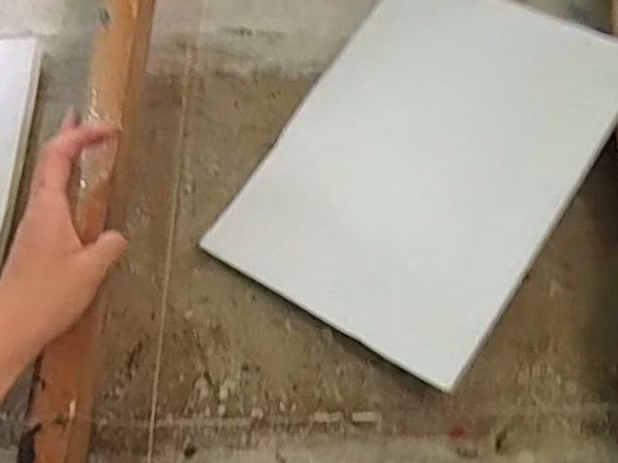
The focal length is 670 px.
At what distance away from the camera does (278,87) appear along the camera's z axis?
20.51 inches

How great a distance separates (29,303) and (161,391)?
0.103m

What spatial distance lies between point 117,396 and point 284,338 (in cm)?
11.1

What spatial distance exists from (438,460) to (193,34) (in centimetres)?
36.3

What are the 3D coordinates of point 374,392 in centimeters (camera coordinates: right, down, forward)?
(4.3, 10.3, 42.7)

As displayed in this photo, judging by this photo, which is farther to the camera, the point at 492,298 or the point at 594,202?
the point at 594,202

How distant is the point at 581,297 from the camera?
447mm

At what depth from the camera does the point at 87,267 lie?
39.2cm

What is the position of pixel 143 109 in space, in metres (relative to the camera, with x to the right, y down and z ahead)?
(-0.120, -0.089, 0.509)

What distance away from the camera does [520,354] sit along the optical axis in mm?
433

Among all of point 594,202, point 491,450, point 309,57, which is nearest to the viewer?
point 491,450

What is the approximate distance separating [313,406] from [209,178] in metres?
0.179

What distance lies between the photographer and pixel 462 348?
40.4 centimetres

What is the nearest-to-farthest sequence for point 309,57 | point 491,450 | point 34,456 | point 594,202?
point 34,456 < point 491,450 < point 594,202 < point 309,57

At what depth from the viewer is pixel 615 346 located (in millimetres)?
431

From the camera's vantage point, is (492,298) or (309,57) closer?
(492,298)

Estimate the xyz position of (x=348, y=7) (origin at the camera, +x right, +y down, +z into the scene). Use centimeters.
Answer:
(3.3, -17.9, 54.5)

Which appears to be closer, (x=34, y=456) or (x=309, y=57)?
(x=34, y=456)

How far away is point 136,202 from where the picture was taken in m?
0.479

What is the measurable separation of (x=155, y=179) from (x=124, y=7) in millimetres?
119

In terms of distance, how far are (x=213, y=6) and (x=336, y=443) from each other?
0.353 meters

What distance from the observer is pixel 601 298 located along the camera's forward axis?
44.6 centimetres

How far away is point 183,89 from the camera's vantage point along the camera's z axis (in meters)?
0.517
